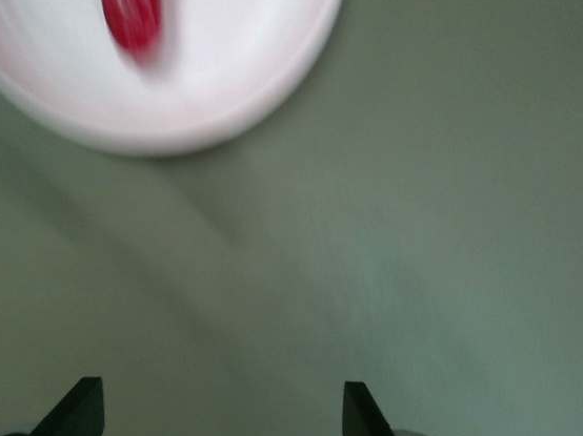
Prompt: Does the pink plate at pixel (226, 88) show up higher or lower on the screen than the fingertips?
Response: higher

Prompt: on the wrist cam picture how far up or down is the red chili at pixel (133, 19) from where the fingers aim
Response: up 0.166 metres

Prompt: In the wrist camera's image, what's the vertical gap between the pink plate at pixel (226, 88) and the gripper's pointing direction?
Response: up 0.142 metres

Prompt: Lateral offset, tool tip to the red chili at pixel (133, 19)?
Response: left 0.043 metres

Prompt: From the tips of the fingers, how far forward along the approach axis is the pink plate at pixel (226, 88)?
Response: 0.061 metres

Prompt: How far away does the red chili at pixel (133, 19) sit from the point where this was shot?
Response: 0.186 metres

